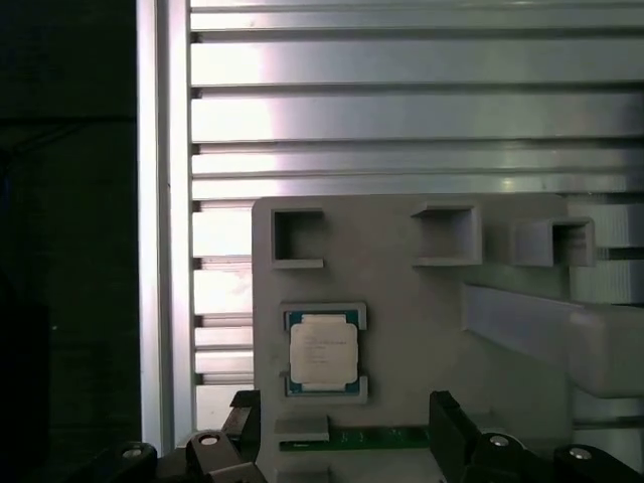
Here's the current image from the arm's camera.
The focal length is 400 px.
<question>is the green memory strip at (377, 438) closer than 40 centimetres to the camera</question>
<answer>Yep</answer>
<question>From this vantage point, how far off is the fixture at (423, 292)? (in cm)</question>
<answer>27.1</answer>
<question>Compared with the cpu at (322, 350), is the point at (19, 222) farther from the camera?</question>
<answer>Yep</answer>
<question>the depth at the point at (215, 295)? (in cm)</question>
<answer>27.7</answer>
